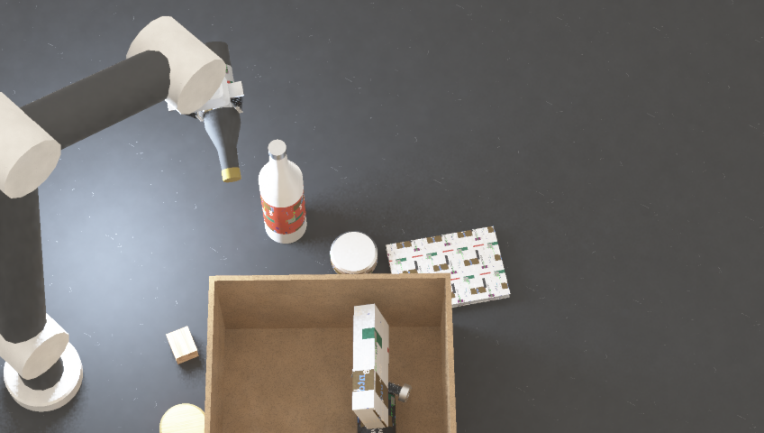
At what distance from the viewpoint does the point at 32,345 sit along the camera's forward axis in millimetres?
2630

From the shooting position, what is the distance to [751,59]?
3154 mm

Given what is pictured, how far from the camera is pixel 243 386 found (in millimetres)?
2862

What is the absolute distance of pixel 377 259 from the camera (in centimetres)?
294.8

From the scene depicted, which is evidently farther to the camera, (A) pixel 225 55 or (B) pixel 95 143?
(B) pixel 95 143

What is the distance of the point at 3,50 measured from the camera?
3156 millimetres

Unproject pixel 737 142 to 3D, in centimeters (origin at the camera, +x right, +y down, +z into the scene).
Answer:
(66.7, -13.8, 307.6)

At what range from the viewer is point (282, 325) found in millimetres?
2894

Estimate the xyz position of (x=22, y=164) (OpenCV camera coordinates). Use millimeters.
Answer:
(-484, -70, 2209)

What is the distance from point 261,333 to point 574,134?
2.300ft

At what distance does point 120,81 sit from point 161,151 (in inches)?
28.84

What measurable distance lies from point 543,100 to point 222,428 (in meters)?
0.876

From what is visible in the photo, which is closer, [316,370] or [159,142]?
[316,370]

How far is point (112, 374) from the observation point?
287.3 cm

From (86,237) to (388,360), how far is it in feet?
1.963

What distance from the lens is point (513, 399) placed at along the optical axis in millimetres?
2857

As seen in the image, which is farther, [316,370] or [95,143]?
[95,143]

